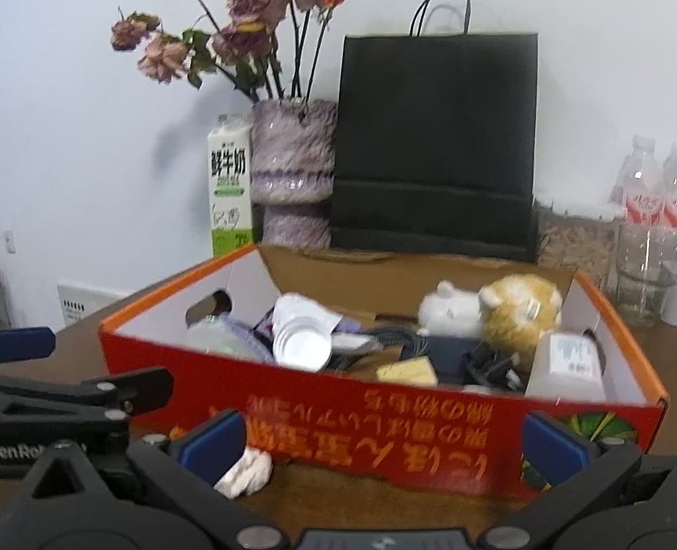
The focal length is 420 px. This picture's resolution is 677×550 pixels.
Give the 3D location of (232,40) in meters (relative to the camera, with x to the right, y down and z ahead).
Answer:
(-0.140, -0.296, 0.464)

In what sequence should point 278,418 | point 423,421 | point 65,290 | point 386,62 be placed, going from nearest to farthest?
point 423,421
point 278,418
point 386,62
point 65,290

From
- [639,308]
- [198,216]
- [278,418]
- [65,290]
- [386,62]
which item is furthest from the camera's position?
[65,290]

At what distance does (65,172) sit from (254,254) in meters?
0.921

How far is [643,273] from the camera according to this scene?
416 millimetres

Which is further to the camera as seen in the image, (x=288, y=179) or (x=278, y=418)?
(x=288, y=179)

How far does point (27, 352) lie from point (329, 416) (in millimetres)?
188

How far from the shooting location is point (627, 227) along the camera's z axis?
433 millimetres

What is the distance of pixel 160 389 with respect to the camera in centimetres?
17.4

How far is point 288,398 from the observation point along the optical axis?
206 millimetres

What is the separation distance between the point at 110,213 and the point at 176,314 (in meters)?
0.790

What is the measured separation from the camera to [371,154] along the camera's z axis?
0.533 meters

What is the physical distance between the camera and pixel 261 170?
0.586 m

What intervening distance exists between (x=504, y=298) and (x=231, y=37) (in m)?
0.447

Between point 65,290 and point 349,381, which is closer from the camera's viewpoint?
point 349,381

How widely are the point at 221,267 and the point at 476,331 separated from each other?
0.235m

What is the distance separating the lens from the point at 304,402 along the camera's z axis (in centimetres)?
20.4

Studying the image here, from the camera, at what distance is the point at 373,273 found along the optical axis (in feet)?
1.381

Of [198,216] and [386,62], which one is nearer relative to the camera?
[386,62]

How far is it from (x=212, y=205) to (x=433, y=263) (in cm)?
41.2

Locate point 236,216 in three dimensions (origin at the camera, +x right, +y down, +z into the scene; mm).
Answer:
(-164, -94, 661)

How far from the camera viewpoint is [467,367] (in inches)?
9.68

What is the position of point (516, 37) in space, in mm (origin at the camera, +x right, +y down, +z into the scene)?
(199, -287, 411)
